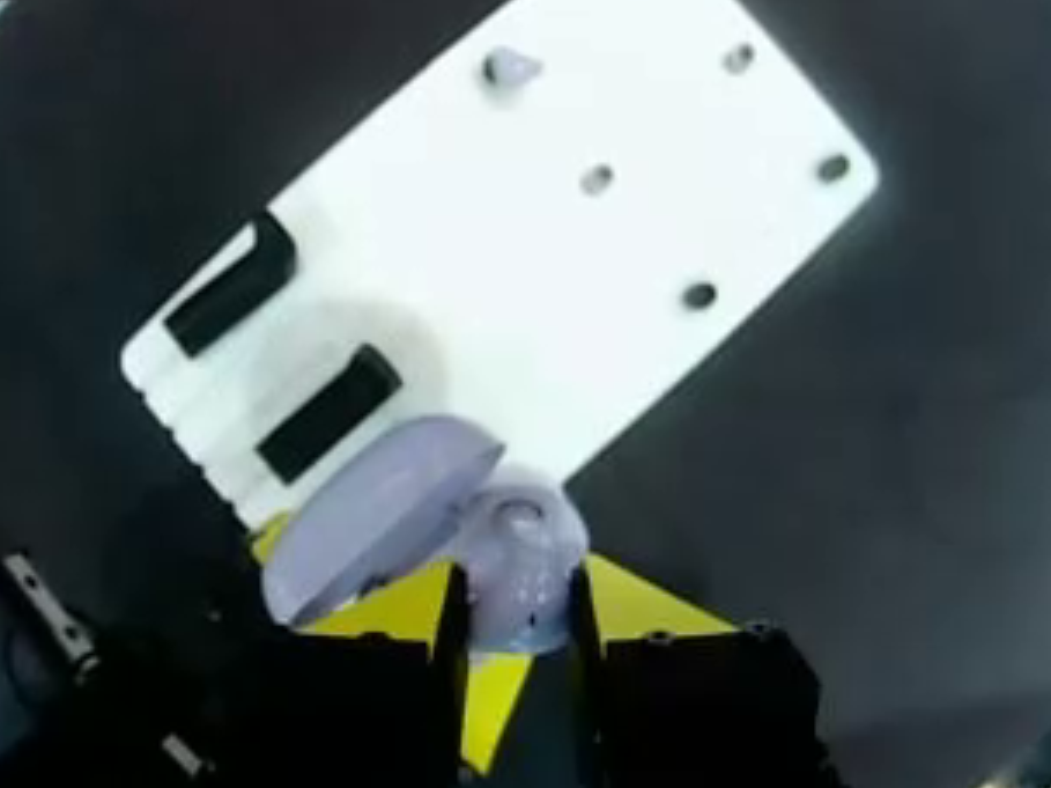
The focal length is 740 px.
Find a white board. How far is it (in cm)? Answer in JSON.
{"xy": [511, 241], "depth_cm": 28.0}
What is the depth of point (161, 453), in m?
0.273
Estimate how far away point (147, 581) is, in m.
0.270
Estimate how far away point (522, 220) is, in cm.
28.0
